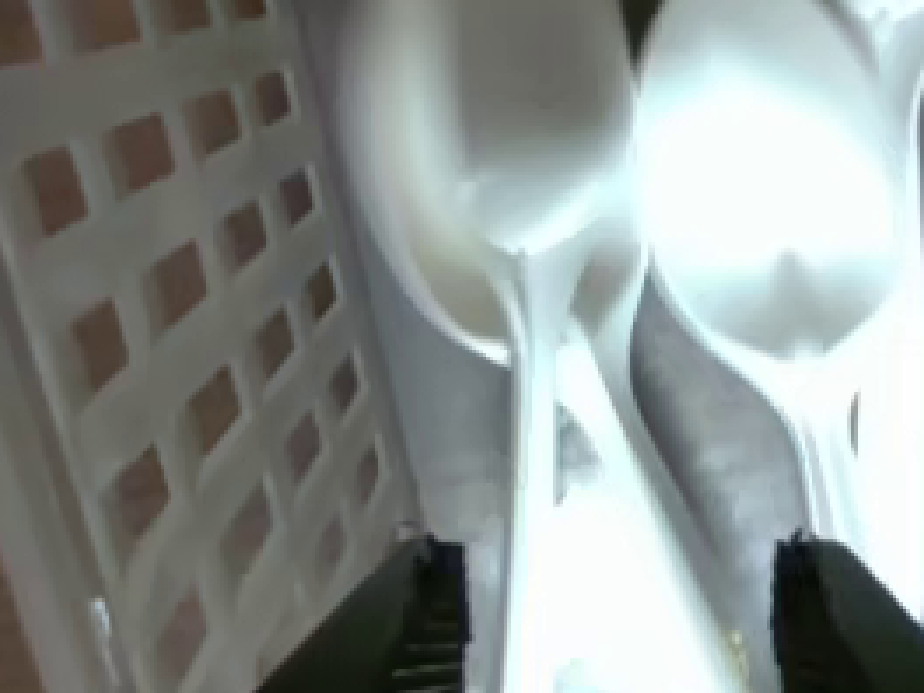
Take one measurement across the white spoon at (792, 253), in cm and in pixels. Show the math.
Real span ~ 3.4 cm
Endpoints: (656, 253), (901, 253)
Apparent span = 901 - 656 = 245 px
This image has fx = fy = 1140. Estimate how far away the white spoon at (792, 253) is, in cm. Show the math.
Distance = focal length * real span / apparent span = 1140 * 3.4 / 245 = 15.8 cm
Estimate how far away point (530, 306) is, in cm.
15.9
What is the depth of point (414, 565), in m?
0.087
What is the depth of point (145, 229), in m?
0.105
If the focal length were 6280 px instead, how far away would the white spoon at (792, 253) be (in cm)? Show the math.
Distance = focal length * real span / apparent span = 6280 * 3.4 / 245 = 87.2 cm
